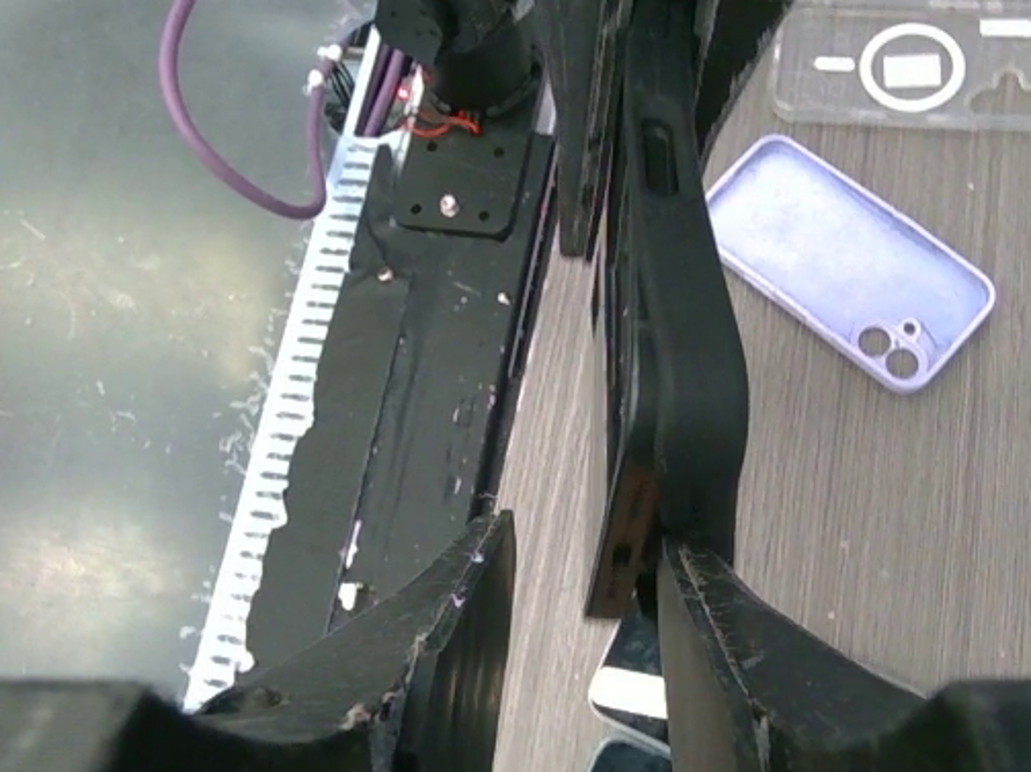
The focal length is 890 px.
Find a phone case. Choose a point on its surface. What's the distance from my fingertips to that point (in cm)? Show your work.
Where the fingertips would meet: pixel (582, 540), depth ≈ 14.9 cm
Phone case: pixel (822, 246), depth ≈ 46.6 cm
Forward = object depth - fingertip depth = 46.6 - 14.9 = 31.7 cm
Right of the fingertips ≈ 12.0 cm
Down from the fingertips ≈ -11.8 cm
Distance = √(forward² + right² + down²) = √(31.7² + 12.0² + (-11.8)²) = 35.9 cm
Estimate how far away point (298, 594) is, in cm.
45.6
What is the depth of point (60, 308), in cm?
52.0
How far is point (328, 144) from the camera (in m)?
0.526
